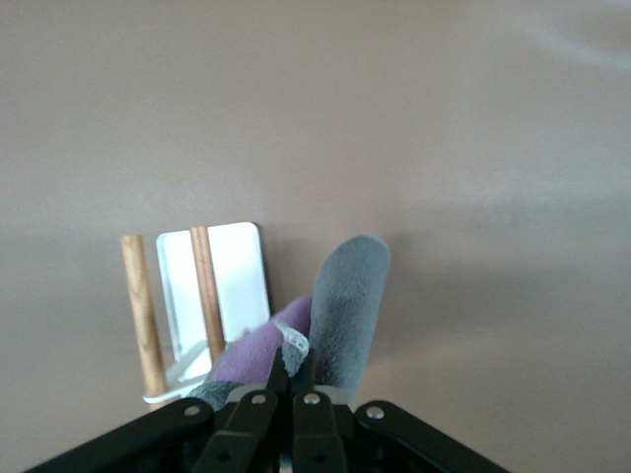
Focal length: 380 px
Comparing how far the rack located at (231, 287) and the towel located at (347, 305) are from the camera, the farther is the rack.
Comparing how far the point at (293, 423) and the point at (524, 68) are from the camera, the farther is the point at (524, 68).
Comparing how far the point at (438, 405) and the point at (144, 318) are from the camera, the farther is the point at (438, 405).
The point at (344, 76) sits 384mm from the camera.
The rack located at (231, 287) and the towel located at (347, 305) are 234mm apart.
